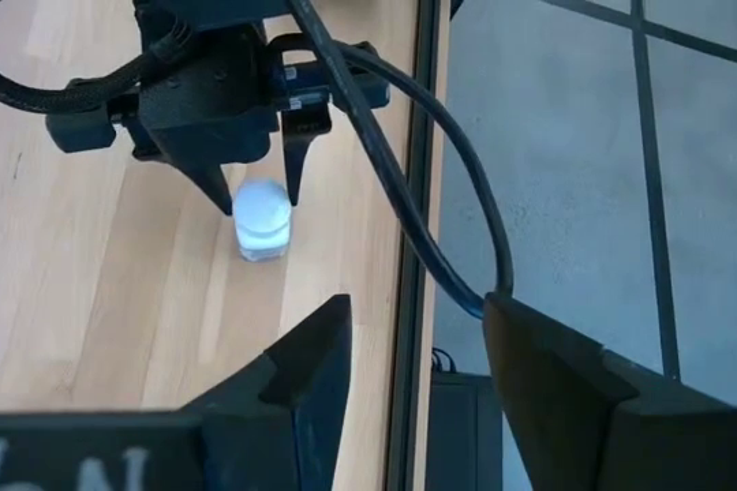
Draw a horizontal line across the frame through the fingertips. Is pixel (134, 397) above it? No.
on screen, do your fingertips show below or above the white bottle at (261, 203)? In the image, the fingertips are below the white bottle at (261, 203).
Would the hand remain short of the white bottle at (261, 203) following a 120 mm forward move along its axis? Yes
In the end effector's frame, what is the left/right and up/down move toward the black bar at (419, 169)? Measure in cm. The sideways and vertical offset from the gripper's axis to the black bar at (419, 169) is 3 cm right and 3 cm down.
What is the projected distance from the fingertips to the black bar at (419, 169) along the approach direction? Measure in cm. Still 33 cm.
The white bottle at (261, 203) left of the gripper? Yes
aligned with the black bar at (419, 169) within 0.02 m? No
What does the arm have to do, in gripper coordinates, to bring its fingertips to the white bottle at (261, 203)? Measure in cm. Move 9 cm left, 3 cm down and 20 cm forward.
